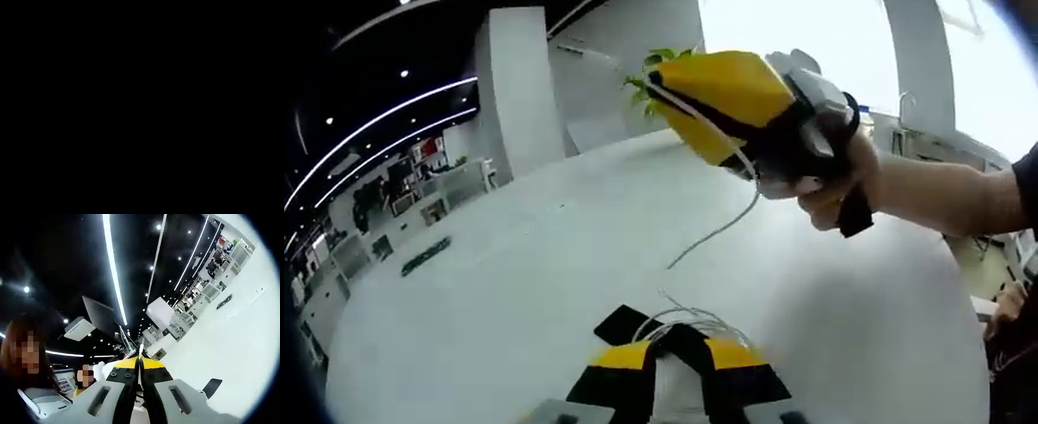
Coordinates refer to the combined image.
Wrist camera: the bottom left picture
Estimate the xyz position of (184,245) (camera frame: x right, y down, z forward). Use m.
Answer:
(1.913, -3.082, 2.646)

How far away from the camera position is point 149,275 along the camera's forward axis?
3.192 meters

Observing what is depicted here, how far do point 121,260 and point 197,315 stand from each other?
282.0cm

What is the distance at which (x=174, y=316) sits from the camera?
4.008m

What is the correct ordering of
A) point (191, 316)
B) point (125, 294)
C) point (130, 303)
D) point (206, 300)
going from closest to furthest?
point (206, 300)
point (191, 316)
point (125, 294)
point (130, 303)

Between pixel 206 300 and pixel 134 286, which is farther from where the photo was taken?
pixel 134 286

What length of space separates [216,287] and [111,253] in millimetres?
2410

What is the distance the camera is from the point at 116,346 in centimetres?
563.9

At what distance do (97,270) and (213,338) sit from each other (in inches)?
95.85

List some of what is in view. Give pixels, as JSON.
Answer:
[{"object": "strap", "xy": [203, 392]}, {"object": "white table", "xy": [245, 345]}, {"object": "metal plug", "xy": [142, 344]}]

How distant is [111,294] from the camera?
9.268ft

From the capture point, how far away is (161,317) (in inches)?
182.63

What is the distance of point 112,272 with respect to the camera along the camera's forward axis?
1912mm

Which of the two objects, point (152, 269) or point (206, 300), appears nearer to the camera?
point (206, 300)

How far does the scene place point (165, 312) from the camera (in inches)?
185.17

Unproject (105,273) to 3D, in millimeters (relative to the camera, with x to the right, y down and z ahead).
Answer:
(-882, -1176, 2087)

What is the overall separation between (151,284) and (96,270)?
2.523 meters

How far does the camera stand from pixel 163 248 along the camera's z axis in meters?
2.447
